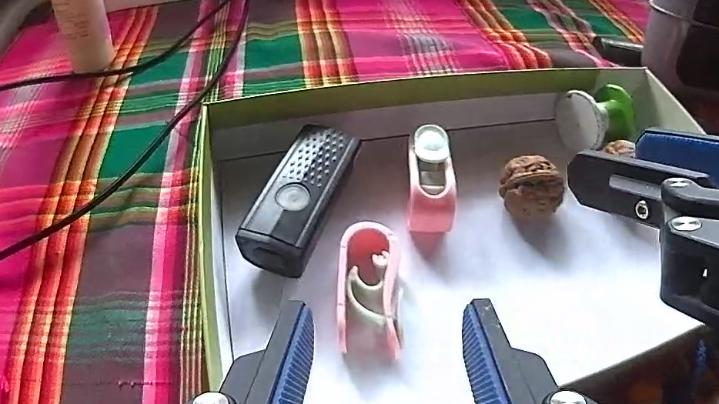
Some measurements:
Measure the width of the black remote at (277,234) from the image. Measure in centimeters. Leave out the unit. 2.6
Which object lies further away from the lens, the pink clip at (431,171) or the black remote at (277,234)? pink clip
